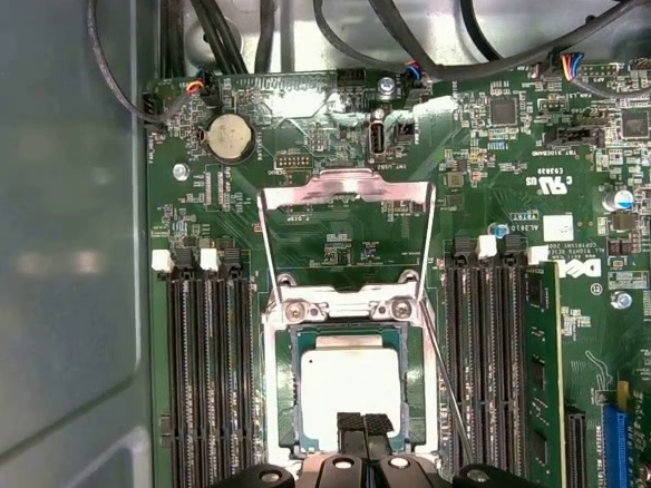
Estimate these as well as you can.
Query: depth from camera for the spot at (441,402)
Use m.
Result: Approximately 0.193 metres.
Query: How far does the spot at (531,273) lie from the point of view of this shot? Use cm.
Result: Close to 18.2 centimetres.
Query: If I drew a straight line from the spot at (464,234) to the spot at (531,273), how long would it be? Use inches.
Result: They're about 1.3 inches apart.
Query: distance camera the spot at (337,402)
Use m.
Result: Estimated at 0.189 metres.
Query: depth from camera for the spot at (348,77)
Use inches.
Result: The camera is 7.7 inches from the spot at (348,77).
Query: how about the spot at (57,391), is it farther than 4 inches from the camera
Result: yes
